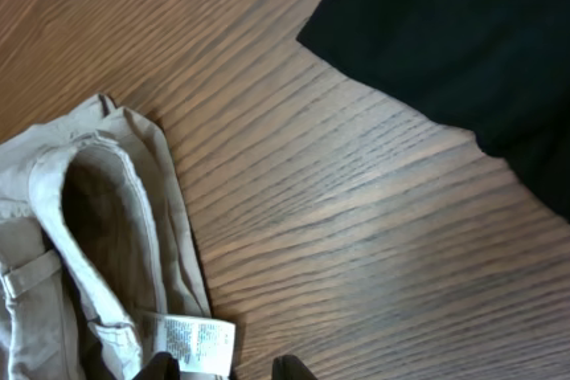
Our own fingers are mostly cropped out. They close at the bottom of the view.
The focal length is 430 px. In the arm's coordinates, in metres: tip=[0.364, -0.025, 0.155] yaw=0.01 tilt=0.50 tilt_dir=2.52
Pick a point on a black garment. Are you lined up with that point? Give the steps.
Black garment: pixel (516, 57)
Where the gripper would land: (342, 244)
Gap right in the picture ≈ 0.075 m
Gap up in the picture ≈ 0.093 m
Picture right, in the arm's axes = (cos(yaw), sin(yaw)) = (cos(0.01), sin(0.01)) = (1.000, 0.010)
Picture up, in the arm's axes = (-sin(yaw), cos(yaw)) = (-0.010, 1.000)
Move = gap right × picture right + gap up × picture up = 0.075 × (1.000, 0.010) + 0.093 × (-0.010, 1.000) = (0.074, 0.094) m
Goal = tip + move = (0.364, -0.025) + (0.074, 0.094) = (0.438, 0.069) m
Distance to move = √(0.074² + 0.094²) = 0.120 m
Lined up (within 0.02 m)? 0.120 ≥ 0.02, so no
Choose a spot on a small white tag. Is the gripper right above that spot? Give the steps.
Small white tag: pixel (193, 338)
Where the gripper would land: (342, 244)
Gap right in the picture ≈ -0.082 m
Gap up in the picture ≈ -0.060 m
Picture right, in the arm's axes = (cos(yaw), sin(yaw)) = (cos(0.01), sin(0.01)) = (1.000, 0.010)
Picture up, in the arm's axes = (-sin(yaw), cos(yaw)) = (-0.010, 1.000)
Move = gap right × picture right + gap up × picture up = -0.082 × (1.000, 0.010) + (-0.060) × (-0.010, 1.000) = (-0.081, -0.061) m
Goal = tip + move = (0.364, -0.025) + (-0.081, -0.061) = (0.283, -0.086) m
Distance to move = √((-0.081)² + (-0.061)²) = 0.101 m
Lined up (within 0.02 m)? 0.101 ≥ 0.02, so no
